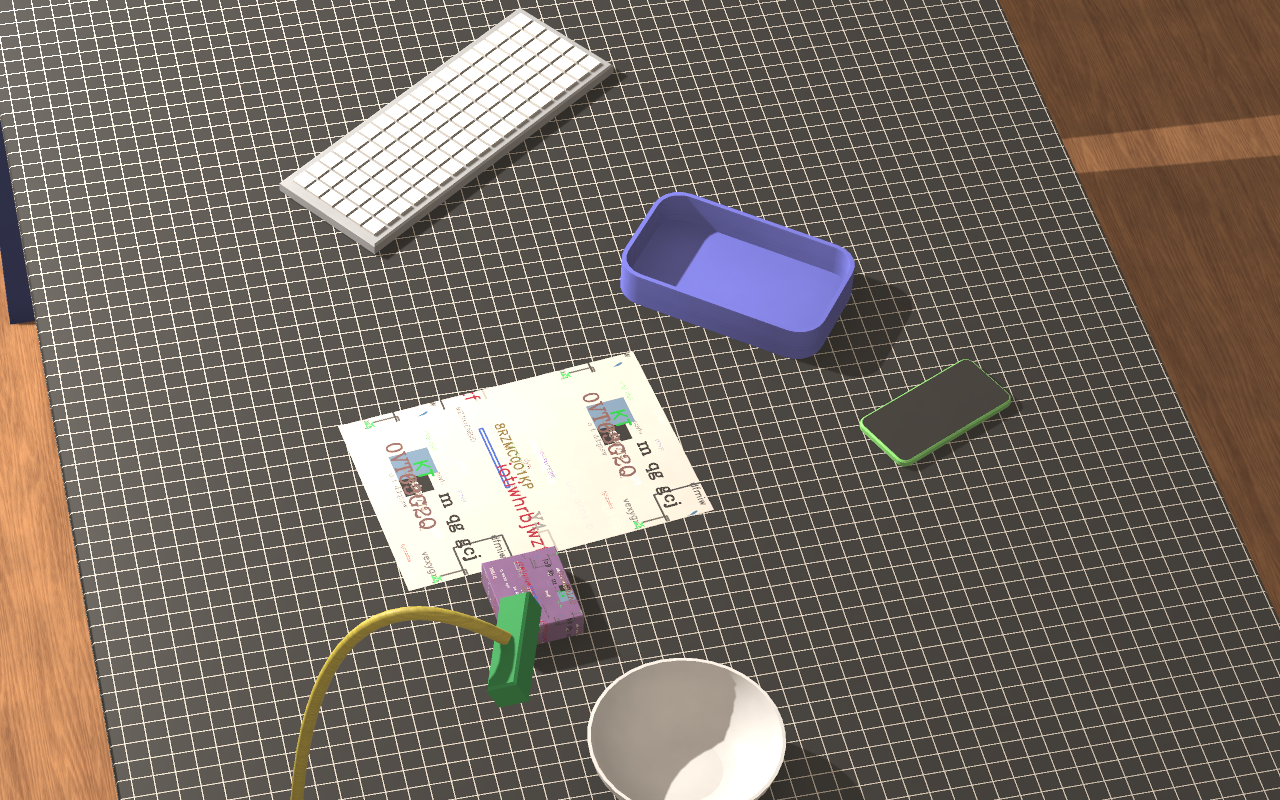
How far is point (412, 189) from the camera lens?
3.530 m

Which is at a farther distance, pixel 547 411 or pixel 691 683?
pixel 547 411

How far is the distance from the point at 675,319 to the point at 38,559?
0.926m

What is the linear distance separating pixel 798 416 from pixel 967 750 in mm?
411

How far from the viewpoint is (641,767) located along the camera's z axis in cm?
308.6

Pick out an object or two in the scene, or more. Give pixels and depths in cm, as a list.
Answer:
- phone (935,412): 337.3 cm
- box (543,584): 318.9 cm

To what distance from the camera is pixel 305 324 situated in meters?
3.425

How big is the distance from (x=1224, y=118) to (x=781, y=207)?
1.178 metres

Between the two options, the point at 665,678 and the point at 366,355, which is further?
the point at 366,355

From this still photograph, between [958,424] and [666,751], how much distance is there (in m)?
0.477

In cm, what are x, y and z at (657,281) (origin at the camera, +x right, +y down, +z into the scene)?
(1.7, -11.4, 343.1)

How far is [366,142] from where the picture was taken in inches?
140.71

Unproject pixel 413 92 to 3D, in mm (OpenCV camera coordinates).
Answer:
(-231, -314, 3624)

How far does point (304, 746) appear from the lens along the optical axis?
9.192 ft

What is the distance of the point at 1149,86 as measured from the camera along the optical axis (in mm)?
4590

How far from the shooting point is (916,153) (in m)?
3.620

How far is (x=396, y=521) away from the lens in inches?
128.54
